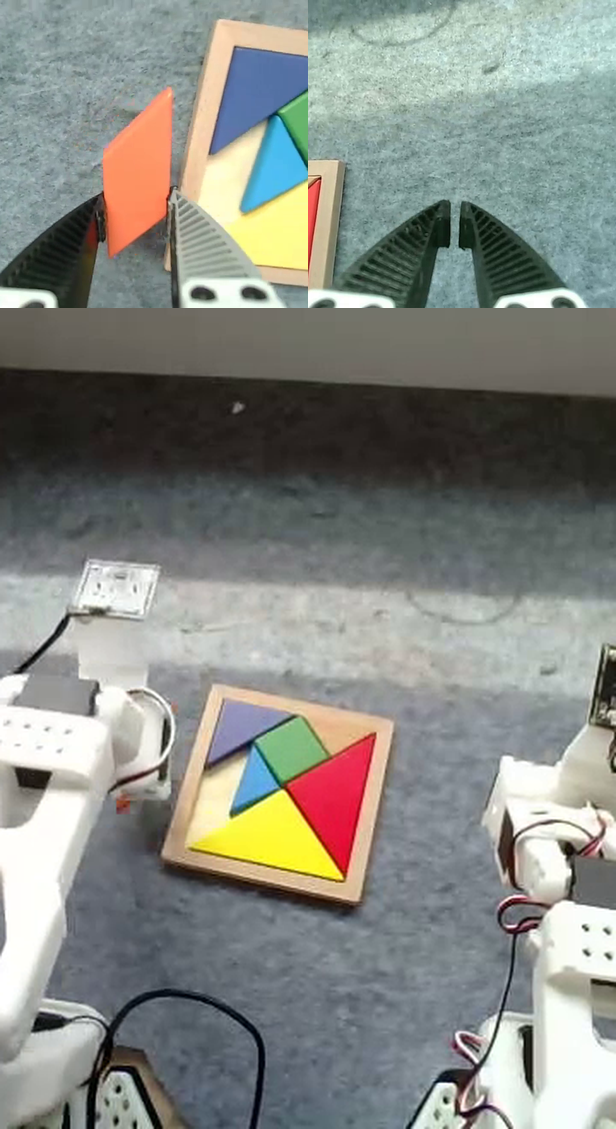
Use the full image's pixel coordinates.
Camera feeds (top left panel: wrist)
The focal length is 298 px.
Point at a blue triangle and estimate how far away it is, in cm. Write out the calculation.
Position in the image: (275, 166)
Endpoints: (254, 162), (305, 179)
Size in the image = √((305 - 254)² + (179 - 162)²) = 54 px
True size ≈ 2.4 cm
Distance = focal length × true size / size in the image = 298 × 2.4 / 54 = 13.2 cm
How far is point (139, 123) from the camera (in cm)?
11.3
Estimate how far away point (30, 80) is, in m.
0.14
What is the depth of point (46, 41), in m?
0.13
